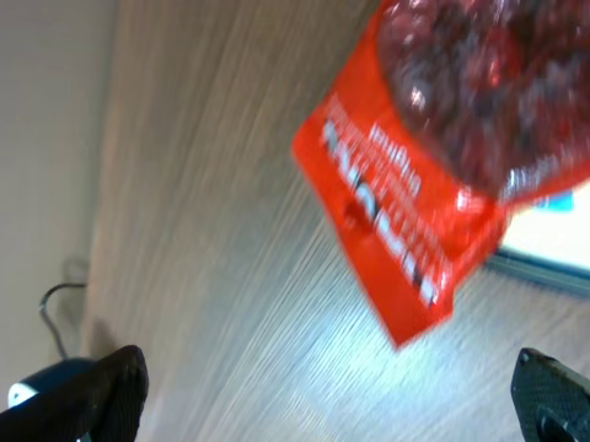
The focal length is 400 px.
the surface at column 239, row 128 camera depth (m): 0.267
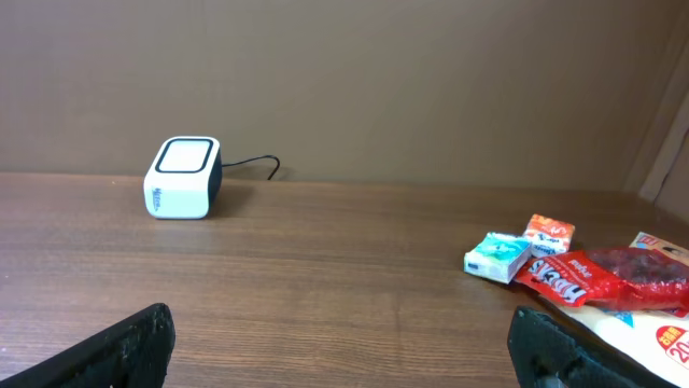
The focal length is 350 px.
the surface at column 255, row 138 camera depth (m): 0.618
